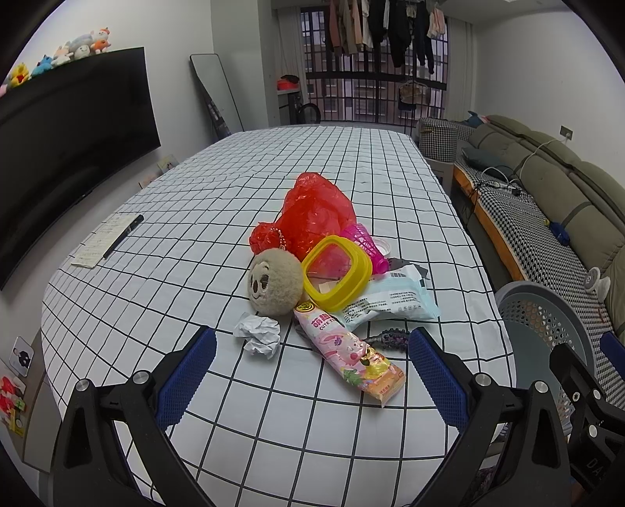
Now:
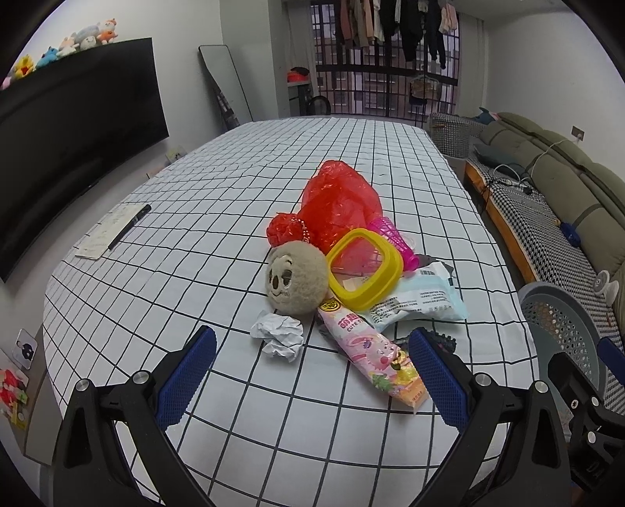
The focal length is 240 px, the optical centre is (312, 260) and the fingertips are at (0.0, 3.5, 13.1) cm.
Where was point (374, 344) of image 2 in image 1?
[344, 341]
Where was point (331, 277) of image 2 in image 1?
[306, 281]
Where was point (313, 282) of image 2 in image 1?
[287, 286]
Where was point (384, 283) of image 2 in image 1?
[354, 286]
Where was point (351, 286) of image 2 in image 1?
[325, 289]
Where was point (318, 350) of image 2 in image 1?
[295, 348]
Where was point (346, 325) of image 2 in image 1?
[319, 324]
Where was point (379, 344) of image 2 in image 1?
[348, 341]
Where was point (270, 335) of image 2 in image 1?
[250, 334]
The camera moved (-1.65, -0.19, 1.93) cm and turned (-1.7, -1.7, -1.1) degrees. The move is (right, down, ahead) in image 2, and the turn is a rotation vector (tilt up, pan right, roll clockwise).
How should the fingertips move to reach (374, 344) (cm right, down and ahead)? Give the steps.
Match in image 1: (344, 341)
Lens distortion: too large to triangulate
Estimated depth ≈ 17.2 cm
Right of the camera ≈ 4.7 cm
Down from the camera ≈ 6.4 cm
Offset = (right, down, depth) − fingertips = (4.7, 6.4, 17.2) − (0.0, 3.5, 13.1) = (4.7, 2.9, 4.1) cm
Would closing now pinch that exact spot? no
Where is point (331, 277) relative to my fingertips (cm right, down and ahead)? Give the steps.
Match in image 1: (306, 281)
Lens distortion: small
Corrected for the turn = (306, 281) rotated by (1.7, 1.7, 1.1) degrees = (313, 274)
Shift in x = 313 − 331 = -18 px
Pixels from centre = 313 − 312 = 1 px
Depth = (focal length × move right − pixels from centre × move ahead) ÷ shift = (240 × (-1.65) − 1 × 1.93) ÷ (-18) = (-396 − 1.93) ÷ (-18) = -397.93 ÷ (-18) = 22.1 cm
Right of the camera = (x − centre x) × depth ÷ focal length = (331 − 312) × 22.1 ÷ 240 = 1.7 cm
Down from the camera = (y − centre y) × depth ÷ focal length = (277 − 260) × 22.1 ÷ 240 = 1.6 cm
Offset = (right, down, depth) − fingertips = (1.7, 1.6, 22.1) − (0.0, 3.5, 13.1) = (1.7, -1.9, 9.0) cm
Would closing now pinch that exact spot? no
